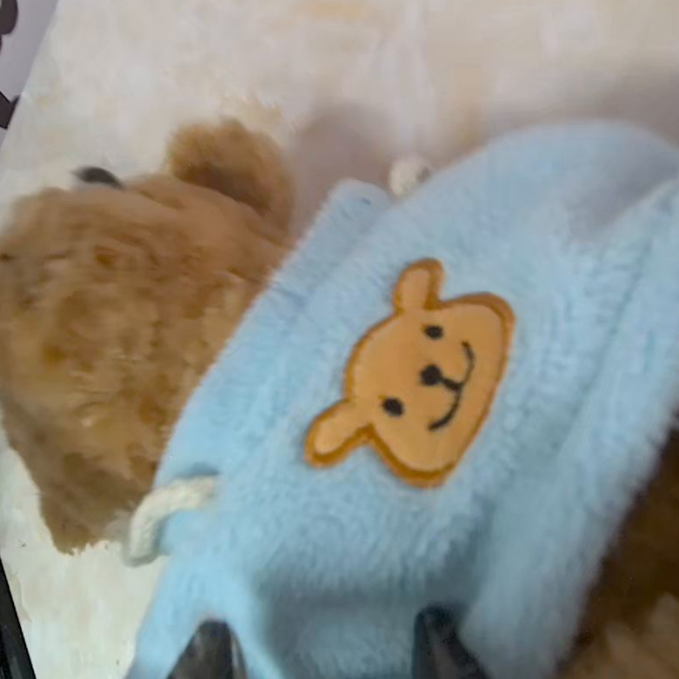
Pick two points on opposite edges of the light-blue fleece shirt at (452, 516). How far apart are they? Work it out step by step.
Actual size ≈ 7.7 cm
Endpoints: (201, 384), (589, 588)
Apparent size = sqrt((589 - 201)^2 + (588 - 384)^2) = 438 px
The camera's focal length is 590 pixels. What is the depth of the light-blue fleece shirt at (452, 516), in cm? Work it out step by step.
Distance from the camera = focal length * actual size / apparent size = 590 * 7.7 / 438 = 10.4 cm
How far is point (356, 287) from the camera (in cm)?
11.5
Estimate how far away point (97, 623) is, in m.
0.278
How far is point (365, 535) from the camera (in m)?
0.094
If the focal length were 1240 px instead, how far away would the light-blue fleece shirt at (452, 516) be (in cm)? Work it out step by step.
Distance from the camera = focal length * actual size / apparent size = 1240 * 7.7 / 438 = 21.8 cm
